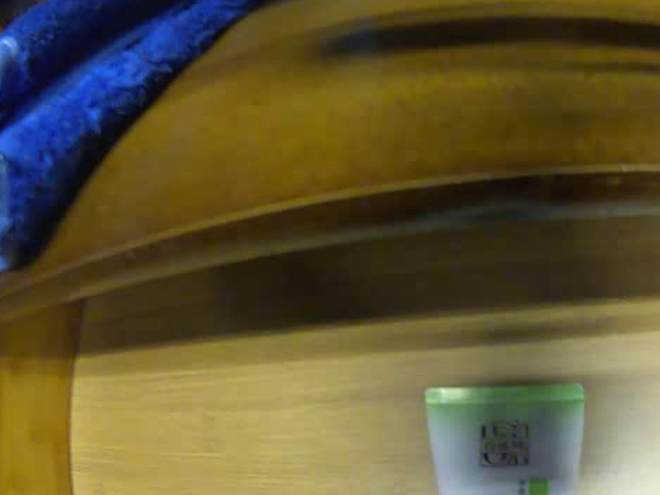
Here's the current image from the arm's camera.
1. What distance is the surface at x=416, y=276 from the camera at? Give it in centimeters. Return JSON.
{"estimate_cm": 16.4}
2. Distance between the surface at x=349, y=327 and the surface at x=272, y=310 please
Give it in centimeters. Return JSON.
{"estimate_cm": 3.7}
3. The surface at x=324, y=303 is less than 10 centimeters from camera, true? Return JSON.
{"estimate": false}
